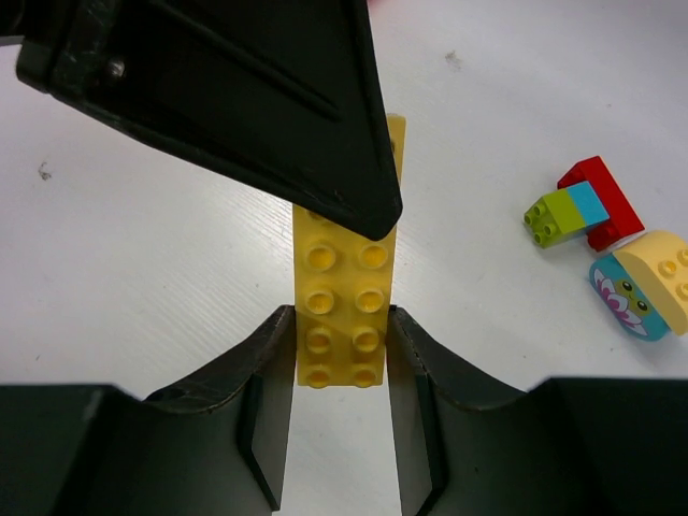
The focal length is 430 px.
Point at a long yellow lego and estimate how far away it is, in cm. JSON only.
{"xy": [343, 312], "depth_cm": 13.9}
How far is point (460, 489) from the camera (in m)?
0.060
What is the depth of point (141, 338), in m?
0.291
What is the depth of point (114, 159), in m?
0.338
